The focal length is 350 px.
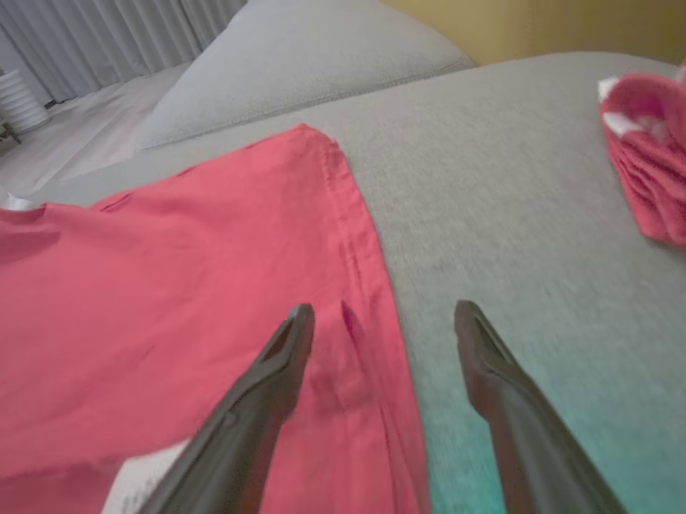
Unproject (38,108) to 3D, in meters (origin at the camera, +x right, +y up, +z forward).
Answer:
(-2.188, 1.067, 2.760)

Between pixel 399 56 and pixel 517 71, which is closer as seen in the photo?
pixel 517 71

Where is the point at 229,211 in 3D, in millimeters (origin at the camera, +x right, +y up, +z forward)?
(-61, 24, 201)

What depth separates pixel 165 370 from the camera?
0.140m

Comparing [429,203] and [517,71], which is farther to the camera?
[517,71]

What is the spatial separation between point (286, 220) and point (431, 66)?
445 millimetres

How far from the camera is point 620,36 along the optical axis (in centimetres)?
42.7

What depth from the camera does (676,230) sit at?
120 mm

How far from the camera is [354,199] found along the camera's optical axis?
0.190 meters

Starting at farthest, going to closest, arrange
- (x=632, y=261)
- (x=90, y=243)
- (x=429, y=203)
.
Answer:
1. (x=90, y=243)
2. (x=429, y=203)
3. (x=632, y=261)

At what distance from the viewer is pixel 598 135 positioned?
0.641 feet

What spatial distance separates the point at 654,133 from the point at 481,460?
192 mm

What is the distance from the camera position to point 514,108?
245 millimetres

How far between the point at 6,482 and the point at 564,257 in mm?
222

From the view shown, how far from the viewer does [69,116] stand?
8.975ft

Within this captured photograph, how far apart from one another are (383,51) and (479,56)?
15.2 centimetres

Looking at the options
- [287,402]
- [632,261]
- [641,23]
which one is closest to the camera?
[287,402]

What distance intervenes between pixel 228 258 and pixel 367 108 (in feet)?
0.634

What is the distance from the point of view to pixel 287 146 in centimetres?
23.0

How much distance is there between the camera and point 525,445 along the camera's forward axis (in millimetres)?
60

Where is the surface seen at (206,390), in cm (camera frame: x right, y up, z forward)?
(-4.9, -4.8, 12.8)

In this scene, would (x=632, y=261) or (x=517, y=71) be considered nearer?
(x=632, y=261)

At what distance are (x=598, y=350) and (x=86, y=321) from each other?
214 millimetres
